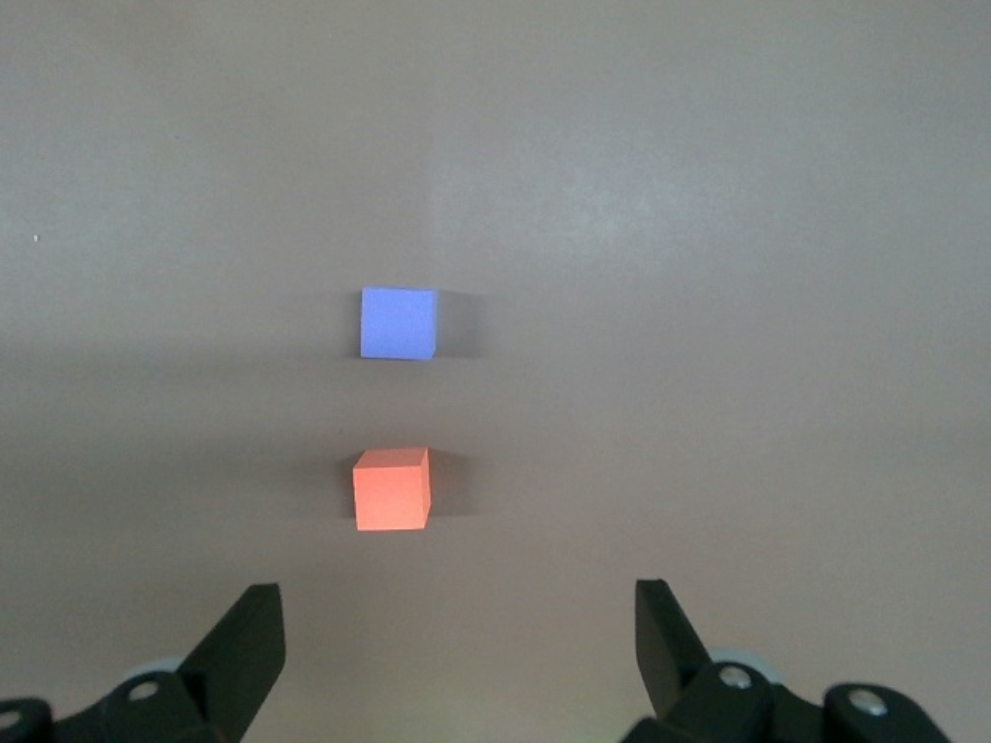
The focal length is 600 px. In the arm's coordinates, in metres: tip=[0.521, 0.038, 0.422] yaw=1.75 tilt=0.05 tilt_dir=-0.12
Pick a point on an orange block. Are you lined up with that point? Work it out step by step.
Orange block: pixel (390, 475)
Where the gripper would land: (489, 366)
Error right in the picture ≈ -0.088 m
Error up in the picture ≈ -0.090 m
Picture right, in the arm's axes = (cos(yaw), sin(yaw)) = (cos(1.75), sin(1.75)) = (-0.178, 0.984)
Picture up, in the arm's axes = (-sin(yaw), cos(yaw)) = (-0.984, -0.178)
Move = error right · picture right + error up · picture up = -0.088 · (-0.178, 0.984) + (-0.090) · (-0.984, -0.178) = (0.104, -0.071) m
New position = tip + move = (0.521, 0.038) + (0.104, -0.071) = (0.625, -0.033) m
Length of the move = √(0.104² + (-0.071)²) = 0.126 m
Lined up (within 0.02 m)? 0.126 ≥ 0.02, so no
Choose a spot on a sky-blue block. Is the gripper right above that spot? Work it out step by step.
Sky-blue block: pixel (397, 316)
Where the gripper would land: (489, 366)
Error right in the picture ≈ -0.077 m
Error up in the picture ≈ 0.053 m
Picture right, in the arm's axes = (cos(yaw), sin(yaw)) = (cos(1.75), sin(1.75)) = (-0.178, 0.984)
Picture up, in the arm's axes = (-sin(yaw), cos(yaw)) = (-0.984, -0.178)
Move = error right · picture right + error up · picture up = -0.077 · (-0.178, 0.984) + 0.053 · (-0.984, -0.178) = (-0.038, -0.085) m
New position = tip + move = (0.521, 0.038) + (-0.038, -0.085) = (0.483, -0.047) m
Length of the move = √((-0.038)² + (-0.085)²) = 0.093 m
Lined up (within 0.02 m)? 0.093 ≥ 0.02, so no
